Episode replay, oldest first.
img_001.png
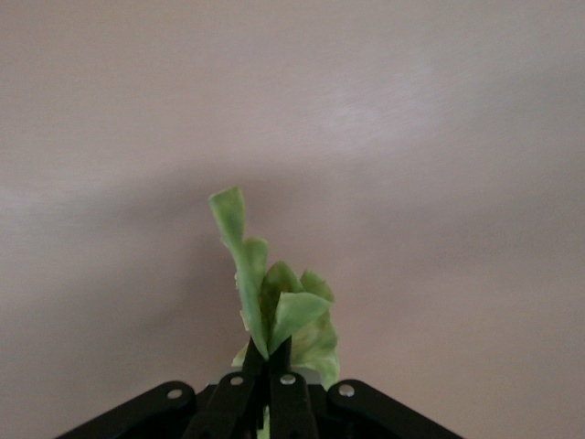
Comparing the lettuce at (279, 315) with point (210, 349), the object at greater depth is point (210, 349).
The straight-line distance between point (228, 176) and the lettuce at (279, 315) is 128 millimetres.
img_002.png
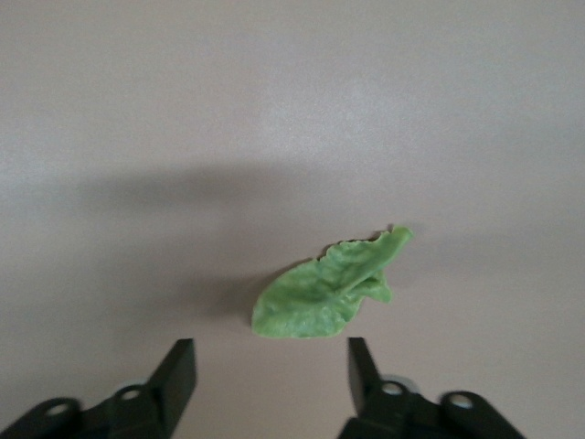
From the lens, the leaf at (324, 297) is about 285 millimetres away.
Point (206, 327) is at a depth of 293 millimetres.
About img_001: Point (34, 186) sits 244 millimetres from the camera.
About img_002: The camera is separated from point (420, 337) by 303 millimetres.
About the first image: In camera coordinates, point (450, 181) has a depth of 246 millimetres.
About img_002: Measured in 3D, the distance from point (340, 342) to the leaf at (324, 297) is 47 millimetres.
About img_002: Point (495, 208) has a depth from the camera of 287 millimetres.
